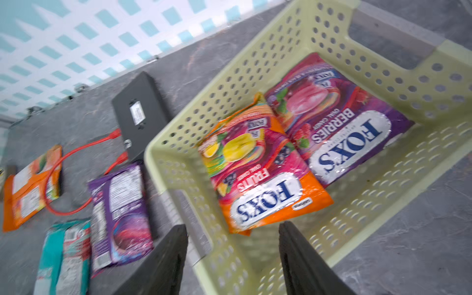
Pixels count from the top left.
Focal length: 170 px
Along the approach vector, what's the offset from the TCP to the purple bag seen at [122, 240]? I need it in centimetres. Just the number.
10.8

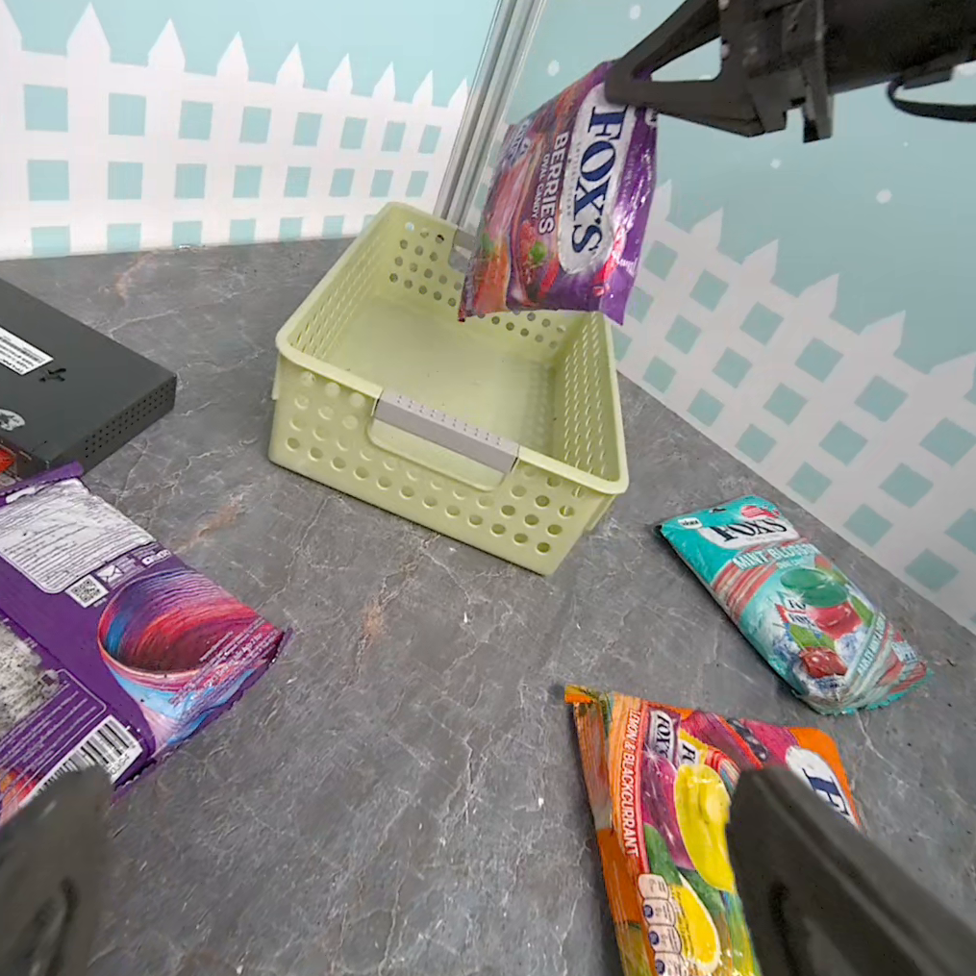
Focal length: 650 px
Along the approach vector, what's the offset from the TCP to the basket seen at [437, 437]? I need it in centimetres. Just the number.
24.4

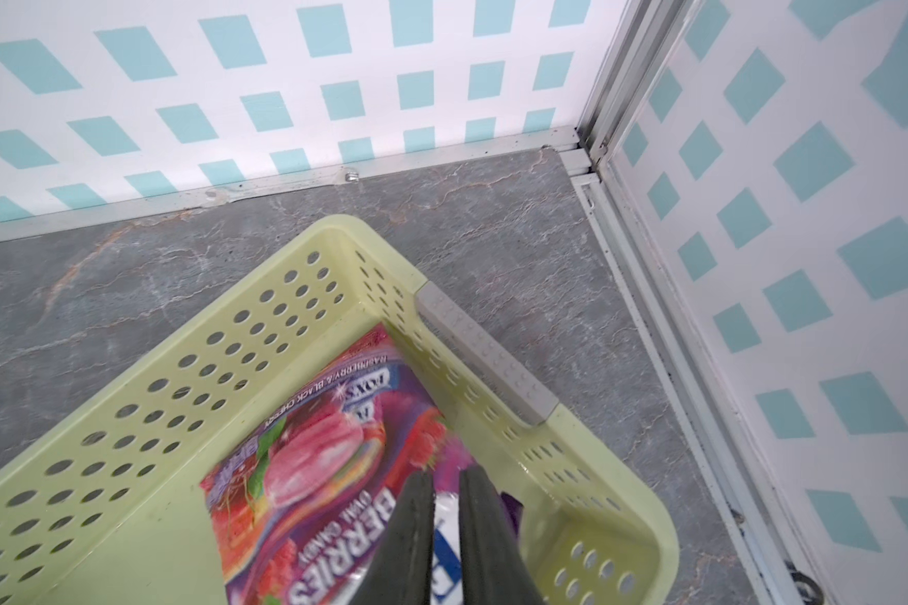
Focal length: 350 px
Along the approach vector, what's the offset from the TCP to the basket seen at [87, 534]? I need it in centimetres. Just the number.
5.0

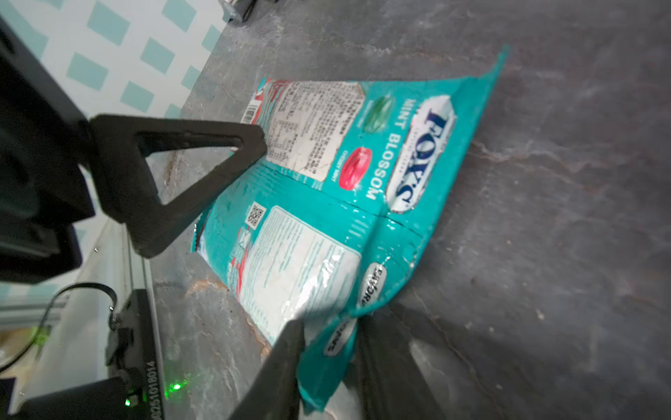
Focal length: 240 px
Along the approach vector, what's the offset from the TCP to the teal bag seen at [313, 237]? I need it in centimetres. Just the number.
1.7

